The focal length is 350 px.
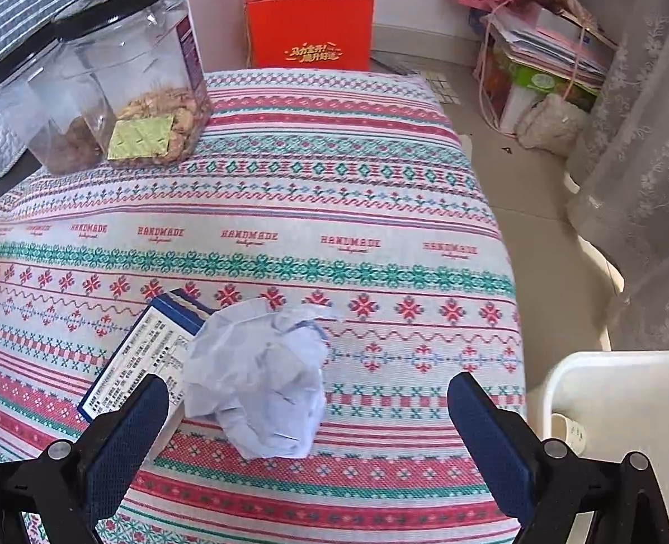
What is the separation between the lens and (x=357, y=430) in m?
0.17

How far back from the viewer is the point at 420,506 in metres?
0.15

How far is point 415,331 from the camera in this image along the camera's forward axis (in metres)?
0.20

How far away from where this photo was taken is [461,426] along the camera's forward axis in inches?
3.73

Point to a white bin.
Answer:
(635,409)

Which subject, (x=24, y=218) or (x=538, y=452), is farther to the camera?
(x=24, y=218)

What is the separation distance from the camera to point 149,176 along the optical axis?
25.7 cm

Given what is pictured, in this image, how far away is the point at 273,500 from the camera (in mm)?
152

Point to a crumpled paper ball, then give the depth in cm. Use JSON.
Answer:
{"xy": [260, 376], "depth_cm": 13.9}

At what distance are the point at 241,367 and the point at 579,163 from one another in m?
0.80

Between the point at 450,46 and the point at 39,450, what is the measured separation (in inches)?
49.43

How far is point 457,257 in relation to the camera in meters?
0.23

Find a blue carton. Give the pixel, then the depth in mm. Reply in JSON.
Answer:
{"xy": [142, 359], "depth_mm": 170}

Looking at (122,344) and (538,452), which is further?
(122,344)

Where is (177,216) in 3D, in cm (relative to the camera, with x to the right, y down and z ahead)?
(-11.8, -4.3, 23.9)

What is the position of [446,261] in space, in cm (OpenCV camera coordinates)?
(7.6, -0.7, 22.8)

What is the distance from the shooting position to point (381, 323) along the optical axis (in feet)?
0.67

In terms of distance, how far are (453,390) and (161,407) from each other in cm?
9.4

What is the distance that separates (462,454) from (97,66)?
1.135 ft

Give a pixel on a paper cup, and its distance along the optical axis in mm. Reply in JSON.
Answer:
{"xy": [570, 432], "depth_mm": 296}

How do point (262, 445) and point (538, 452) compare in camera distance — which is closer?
point (538, 452)
